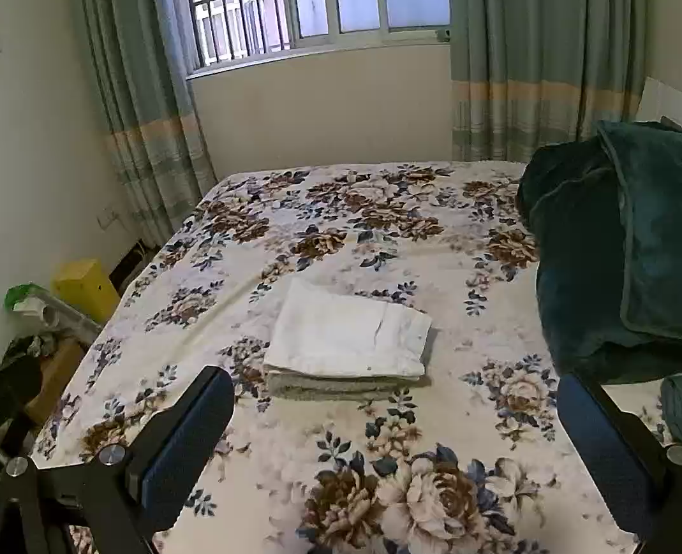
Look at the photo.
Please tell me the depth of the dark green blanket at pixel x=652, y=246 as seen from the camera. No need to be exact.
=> 55cm
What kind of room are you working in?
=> I am working in a bedroom.
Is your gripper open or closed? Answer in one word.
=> Open
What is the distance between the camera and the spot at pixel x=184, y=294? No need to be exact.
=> 109cm
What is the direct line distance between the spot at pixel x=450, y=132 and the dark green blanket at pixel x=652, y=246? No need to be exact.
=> 124cm
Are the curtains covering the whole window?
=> No, the curtains are drawn to the sides.
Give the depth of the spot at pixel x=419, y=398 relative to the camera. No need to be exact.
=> 74cm
